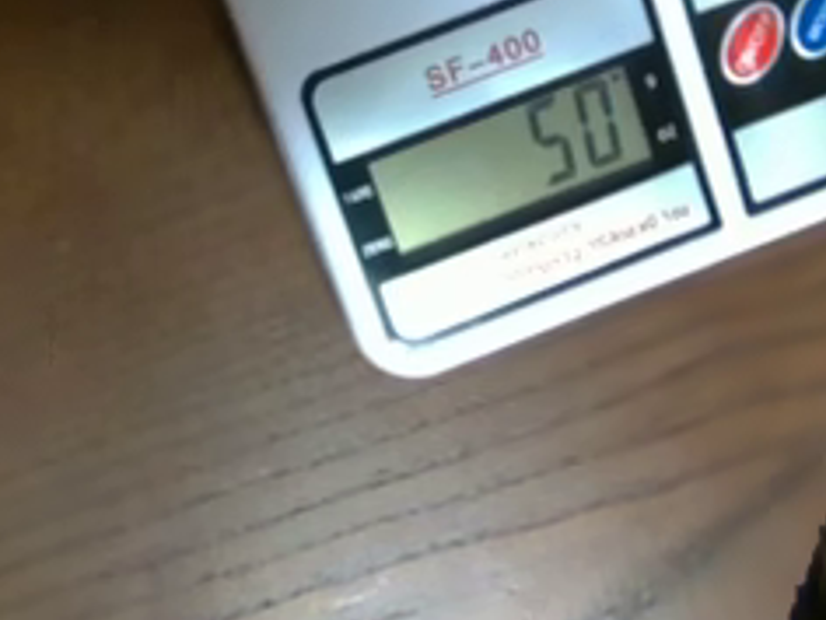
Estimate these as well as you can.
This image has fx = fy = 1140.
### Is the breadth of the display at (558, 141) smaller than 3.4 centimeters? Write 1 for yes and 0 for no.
1

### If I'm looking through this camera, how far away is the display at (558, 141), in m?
Around 0.212 meters.

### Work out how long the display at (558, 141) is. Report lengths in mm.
About 51 millimeters, I think.

